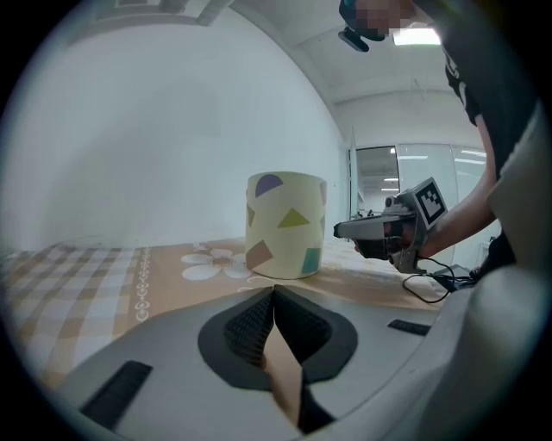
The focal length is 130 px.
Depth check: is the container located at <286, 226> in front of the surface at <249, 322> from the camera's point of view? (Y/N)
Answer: N
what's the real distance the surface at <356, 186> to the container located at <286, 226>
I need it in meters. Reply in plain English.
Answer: As the crow flies, the surface at <356, 186> to the container located at <286, 226> is 2.989 m.
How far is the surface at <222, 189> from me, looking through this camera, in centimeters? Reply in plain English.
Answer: The camera sees the surface at <222, 189> at a depth of 47.8 cm.
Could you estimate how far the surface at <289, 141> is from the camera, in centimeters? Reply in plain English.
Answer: The distance from the camera to the surface at <289, 141> is 80.3 cm.
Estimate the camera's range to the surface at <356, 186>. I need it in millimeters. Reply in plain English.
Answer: The estimated depth of the surface at <356, 186> from the camera is 2531 mm.
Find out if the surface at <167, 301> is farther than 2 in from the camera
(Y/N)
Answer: Y
